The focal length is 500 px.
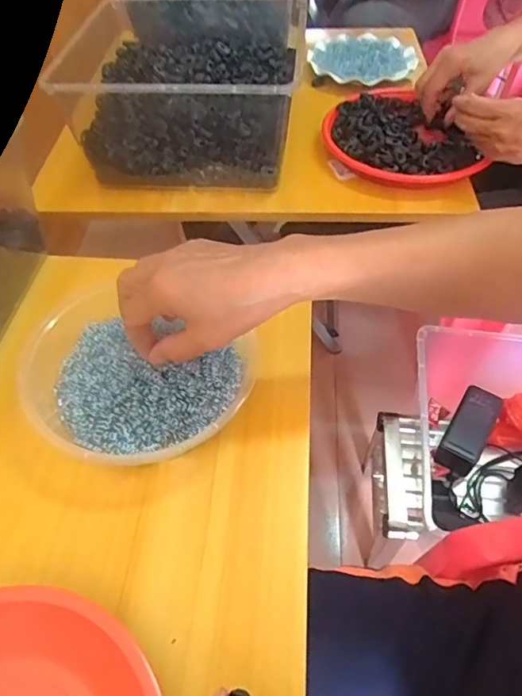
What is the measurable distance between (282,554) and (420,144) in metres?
0.559

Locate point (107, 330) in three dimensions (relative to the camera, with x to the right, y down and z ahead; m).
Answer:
(-0.132, -0.015, 0.424)

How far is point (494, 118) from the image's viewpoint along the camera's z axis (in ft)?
1.889

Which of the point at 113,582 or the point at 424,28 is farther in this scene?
the point at 424,28

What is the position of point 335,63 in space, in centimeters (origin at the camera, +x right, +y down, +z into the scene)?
(12.8, -48.8, 85.0)

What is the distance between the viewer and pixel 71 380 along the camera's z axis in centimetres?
41.1

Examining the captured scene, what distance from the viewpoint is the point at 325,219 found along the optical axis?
25.28 inches

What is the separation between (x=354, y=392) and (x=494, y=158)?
0.542 m

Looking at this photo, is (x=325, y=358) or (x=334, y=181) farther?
(x=325, y=358)

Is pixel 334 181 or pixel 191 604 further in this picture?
pixel 334 181

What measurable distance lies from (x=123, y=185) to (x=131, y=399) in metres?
0.378

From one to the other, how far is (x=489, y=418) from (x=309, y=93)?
58.8 centimetres

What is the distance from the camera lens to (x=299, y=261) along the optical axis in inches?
12.81

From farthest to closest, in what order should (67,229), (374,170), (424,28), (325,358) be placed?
(424,28)
(325,358)
(67,229)
(374,170)

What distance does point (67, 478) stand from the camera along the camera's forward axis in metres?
0.373

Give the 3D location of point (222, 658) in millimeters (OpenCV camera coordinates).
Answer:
(-24, 193, 307)

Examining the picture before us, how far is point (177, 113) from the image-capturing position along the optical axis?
706 mm

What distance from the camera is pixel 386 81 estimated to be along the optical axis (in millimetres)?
811

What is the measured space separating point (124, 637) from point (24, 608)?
0.219ft

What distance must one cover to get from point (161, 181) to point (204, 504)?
46.1 centimetres

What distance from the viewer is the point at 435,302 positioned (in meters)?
0.362

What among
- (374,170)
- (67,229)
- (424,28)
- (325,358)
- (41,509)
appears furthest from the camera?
(424,28)

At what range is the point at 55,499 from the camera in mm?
365
